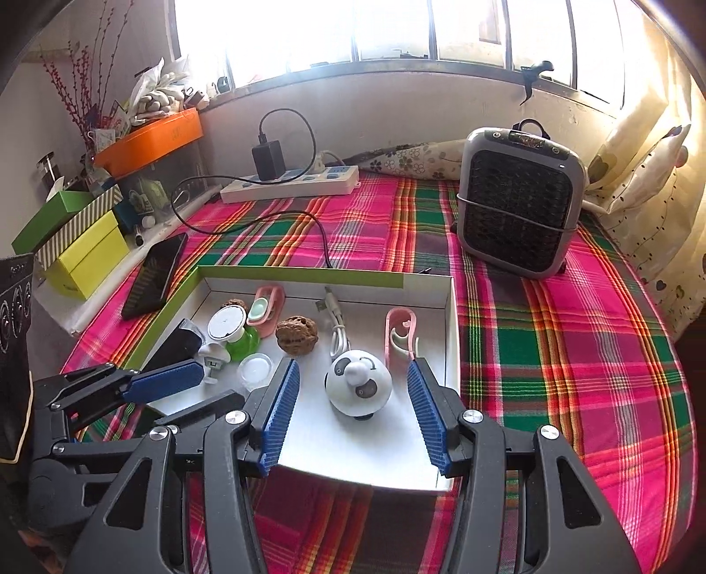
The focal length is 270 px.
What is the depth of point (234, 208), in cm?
43.3
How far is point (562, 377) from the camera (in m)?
0.152
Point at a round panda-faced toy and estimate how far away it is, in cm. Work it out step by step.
Position in the image: (358, 383)
Edge pixels: (340, 411), (376, 357)
Size in the image = √((376 − 340)² + (411 − 357)²) = 65 px
Actual size ≈ 4.0 cm
Distance = focal length × actual size / size in the image = 270 × 4.0 / 65 = 16.6 cm
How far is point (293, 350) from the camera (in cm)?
18.7
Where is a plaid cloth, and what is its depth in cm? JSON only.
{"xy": [574, 351], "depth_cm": 16.5}
